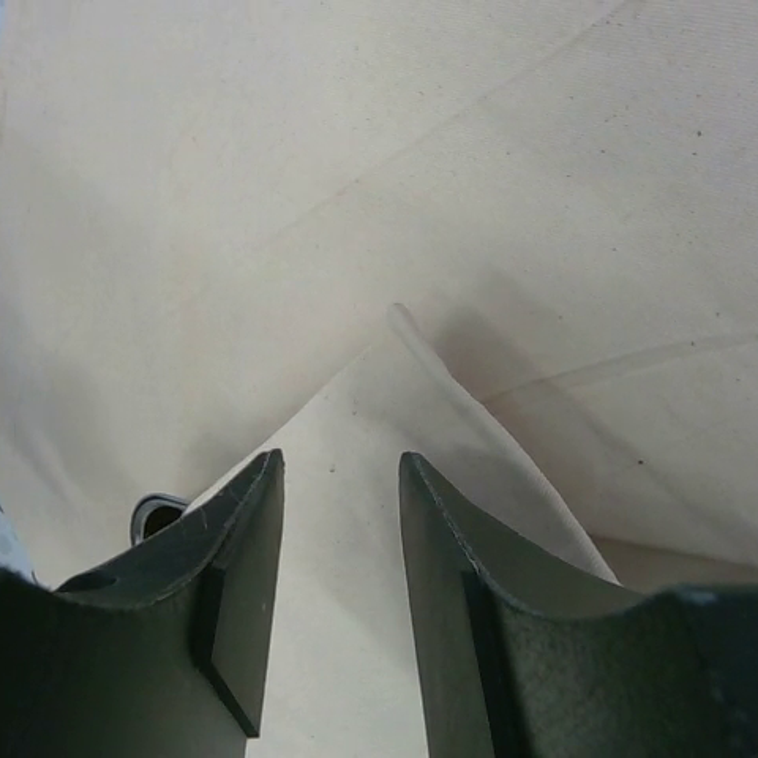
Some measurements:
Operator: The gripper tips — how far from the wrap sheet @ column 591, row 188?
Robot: 9.0 cm.
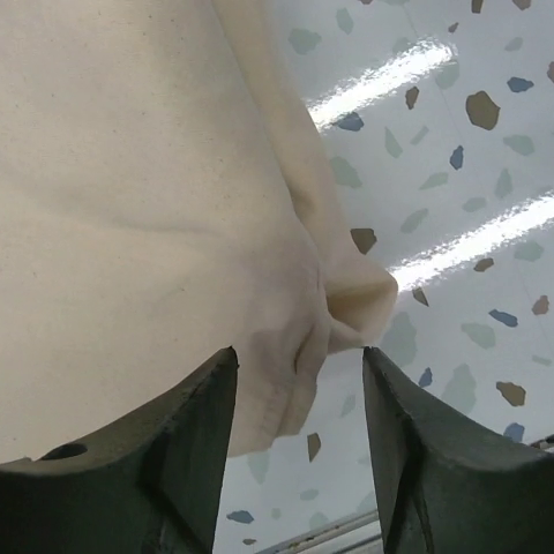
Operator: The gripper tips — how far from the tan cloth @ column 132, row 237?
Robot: 8.1 cm.
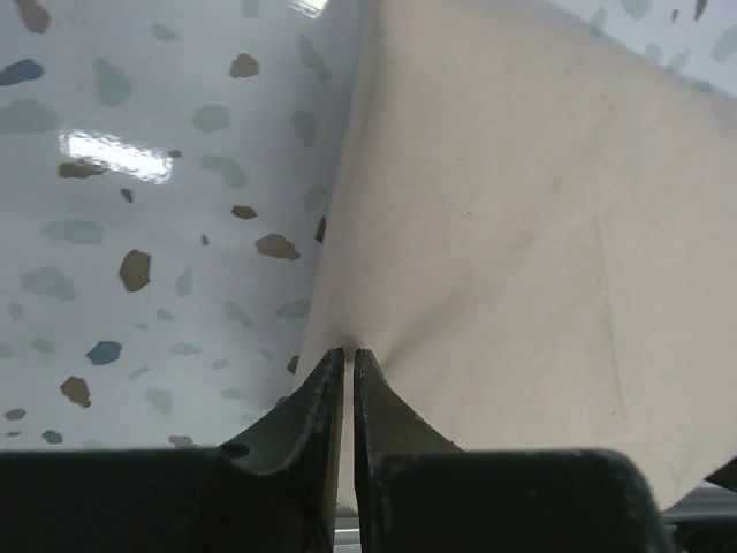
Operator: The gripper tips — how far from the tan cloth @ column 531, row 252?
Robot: 12.5 cm.
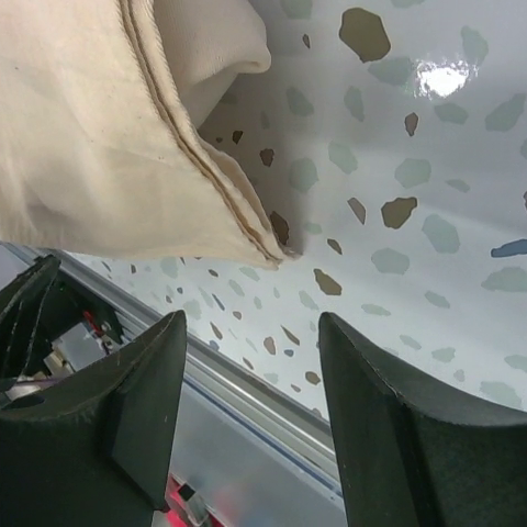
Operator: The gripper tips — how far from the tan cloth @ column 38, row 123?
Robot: 17.5 cm.
